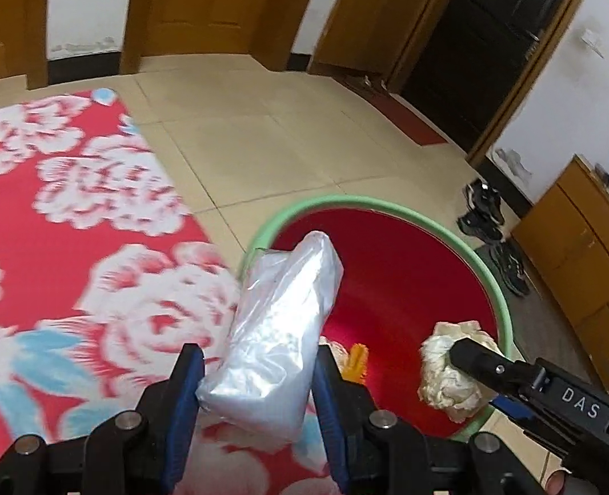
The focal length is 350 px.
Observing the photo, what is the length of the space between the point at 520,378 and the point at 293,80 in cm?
204.7

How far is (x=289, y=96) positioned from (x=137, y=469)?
1850 millimetres

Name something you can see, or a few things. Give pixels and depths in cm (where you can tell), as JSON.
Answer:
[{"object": "clear plastic bag", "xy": [280, 338]}, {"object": "red bin", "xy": [503, 312], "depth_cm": 28.6}, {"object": "crumpled paper ball", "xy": [440, 378], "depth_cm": 18.8}, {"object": "red floral cloth", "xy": [8, 240], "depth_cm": 15.0}]

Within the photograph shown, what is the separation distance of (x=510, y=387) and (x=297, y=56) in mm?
2166

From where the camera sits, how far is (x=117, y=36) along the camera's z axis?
1.198 meters

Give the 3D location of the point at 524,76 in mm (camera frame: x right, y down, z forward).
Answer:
(1360, -1033, 1638)

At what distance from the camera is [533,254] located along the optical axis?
4.700ft

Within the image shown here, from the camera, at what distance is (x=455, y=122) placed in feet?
7.336

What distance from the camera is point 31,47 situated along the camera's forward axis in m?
0.949

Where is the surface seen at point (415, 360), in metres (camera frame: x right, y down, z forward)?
(0.140, 0.136, 0.403)

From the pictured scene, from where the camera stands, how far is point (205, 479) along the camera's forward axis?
12.0cm

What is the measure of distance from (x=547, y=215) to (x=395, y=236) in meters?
1.440

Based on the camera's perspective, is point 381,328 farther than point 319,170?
No

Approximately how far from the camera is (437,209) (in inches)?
59.38

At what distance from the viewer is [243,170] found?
1.177 metres

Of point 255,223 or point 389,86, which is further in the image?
point 389,86

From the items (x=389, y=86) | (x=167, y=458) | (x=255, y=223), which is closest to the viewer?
(x=167, y=458)

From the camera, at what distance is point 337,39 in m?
1.933
